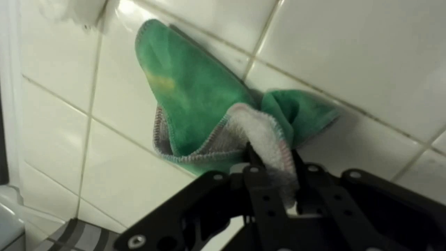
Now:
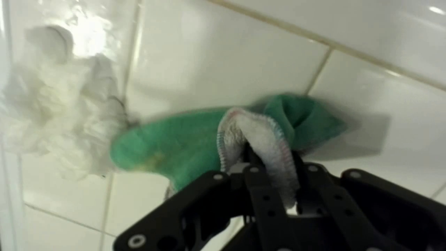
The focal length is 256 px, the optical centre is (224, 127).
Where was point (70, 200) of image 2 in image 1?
[60, 71]
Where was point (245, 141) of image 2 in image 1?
moved
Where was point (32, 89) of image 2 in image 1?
out of view
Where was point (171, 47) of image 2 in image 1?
out of view
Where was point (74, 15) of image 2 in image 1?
out of view
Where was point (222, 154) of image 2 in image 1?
moved
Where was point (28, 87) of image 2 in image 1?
out of view
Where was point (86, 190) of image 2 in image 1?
[75, 57]
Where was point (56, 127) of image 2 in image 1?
out of view
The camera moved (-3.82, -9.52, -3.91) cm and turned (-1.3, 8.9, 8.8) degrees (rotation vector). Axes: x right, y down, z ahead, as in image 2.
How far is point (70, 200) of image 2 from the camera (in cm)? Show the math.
In image 1: (60, 71)
Lens distortion: small
Corrected for the turn = (60, 71) rotated by (1.3, -8.9, -8.8) degrees = (-12, 90)
Shift in y = 90 - 200 = -110 px
Pixels from centre = 90 - 127 = -37 px
Depth = (focal length * move down - pixels from centre * move ahead) / shift = (256 * (-9.52) - (-37) * (-3.91)) / (-110) = (-2437.12 - 144.67) / (-110) = -2581.79 / (-110) = 23.5 cm
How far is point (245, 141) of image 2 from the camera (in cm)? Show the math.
In image 1: it moved, so can't triangulate
Estimated depth ~ 15.5 cm
